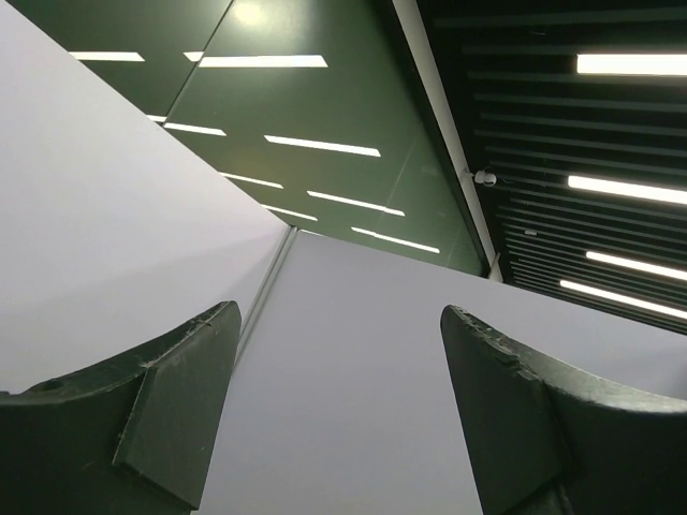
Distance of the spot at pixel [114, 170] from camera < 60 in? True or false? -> true
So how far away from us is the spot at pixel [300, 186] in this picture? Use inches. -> 60.9 in
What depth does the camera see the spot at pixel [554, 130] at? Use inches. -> 84.3 in
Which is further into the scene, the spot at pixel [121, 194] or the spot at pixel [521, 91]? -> the spot at pixel [521, 91]
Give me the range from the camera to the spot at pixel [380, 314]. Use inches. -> 43.6 in
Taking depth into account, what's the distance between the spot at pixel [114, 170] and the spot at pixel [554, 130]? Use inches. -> 82.1 in
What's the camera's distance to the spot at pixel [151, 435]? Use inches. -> 3.6 in
